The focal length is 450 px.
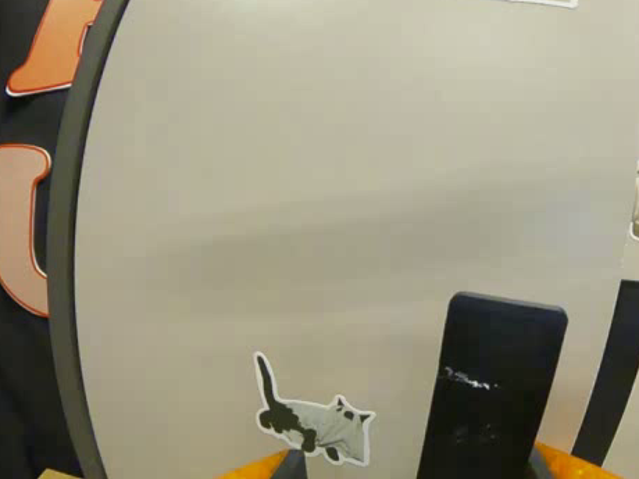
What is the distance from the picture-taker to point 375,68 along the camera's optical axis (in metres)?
0.16

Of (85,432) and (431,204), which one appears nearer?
(431,204)

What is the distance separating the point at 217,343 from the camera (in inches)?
7.64

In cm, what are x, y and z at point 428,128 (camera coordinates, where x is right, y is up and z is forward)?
(3.9, 4.7, 15.5)

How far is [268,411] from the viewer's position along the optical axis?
19.0cm

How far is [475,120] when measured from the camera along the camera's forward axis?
0.488ft

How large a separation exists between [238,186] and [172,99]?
2.39 inches

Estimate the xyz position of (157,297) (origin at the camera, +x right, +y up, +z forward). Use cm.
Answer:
(-7.8, -3.0, 20.2)

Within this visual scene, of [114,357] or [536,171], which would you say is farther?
[114,357]

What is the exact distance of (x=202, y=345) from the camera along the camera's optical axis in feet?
0.65

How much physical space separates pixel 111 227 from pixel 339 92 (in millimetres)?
131

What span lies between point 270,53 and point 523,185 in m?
0.12

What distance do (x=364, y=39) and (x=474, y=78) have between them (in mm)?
48

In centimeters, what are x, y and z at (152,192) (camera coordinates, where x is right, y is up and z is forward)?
(-7.9, 2.5, 19.7)

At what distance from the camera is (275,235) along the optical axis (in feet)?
0.59

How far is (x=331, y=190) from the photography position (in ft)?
0.56

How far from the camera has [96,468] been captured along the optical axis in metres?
0.23

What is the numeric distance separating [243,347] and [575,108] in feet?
0.57

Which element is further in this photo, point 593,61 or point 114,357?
point 114,357

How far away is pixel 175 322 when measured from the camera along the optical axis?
20.0 cm

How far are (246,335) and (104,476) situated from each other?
184mm
